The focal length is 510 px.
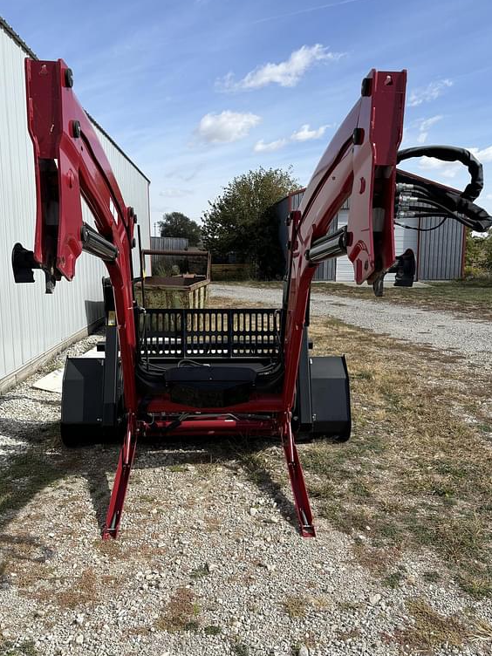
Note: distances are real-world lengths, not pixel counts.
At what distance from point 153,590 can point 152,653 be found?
405 millimetres

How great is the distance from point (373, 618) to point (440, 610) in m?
0.32

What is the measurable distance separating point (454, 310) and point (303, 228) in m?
12.5

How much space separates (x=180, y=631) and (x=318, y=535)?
105 centimetres

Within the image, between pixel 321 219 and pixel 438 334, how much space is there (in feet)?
27.2

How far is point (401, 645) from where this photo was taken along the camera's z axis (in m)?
2.14

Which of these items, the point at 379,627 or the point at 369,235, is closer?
the point at 369,235

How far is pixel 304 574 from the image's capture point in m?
2.60

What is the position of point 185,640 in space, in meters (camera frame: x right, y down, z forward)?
(-0.25, 1.31, 2.13)

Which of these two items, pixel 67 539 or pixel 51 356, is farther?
pixel 51 356

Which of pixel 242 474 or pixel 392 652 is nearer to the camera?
pixel 392 652

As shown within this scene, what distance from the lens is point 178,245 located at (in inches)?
1326

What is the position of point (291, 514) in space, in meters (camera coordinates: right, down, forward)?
(0.28, 1.15, 3.18)

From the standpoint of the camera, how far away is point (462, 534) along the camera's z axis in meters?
2.99

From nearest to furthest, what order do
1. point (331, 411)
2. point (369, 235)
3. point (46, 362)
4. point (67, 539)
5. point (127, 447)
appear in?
point (369, 235) → point (67, 539) → point (127, 447) → point (331, 411) → point (46, 362)

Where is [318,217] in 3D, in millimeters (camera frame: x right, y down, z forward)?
(396, -601, 2817)

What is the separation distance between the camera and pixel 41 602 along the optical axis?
7.70 ft

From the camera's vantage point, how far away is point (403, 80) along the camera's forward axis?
1964 mm

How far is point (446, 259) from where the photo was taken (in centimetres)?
2539

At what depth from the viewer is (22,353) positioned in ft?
20.7

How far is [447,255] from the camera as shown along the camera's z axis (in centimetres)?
2535

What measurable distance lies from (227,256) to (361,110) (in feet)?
93.4

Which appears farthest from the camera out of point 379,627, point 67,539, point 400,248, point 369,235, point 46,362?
point 400,248
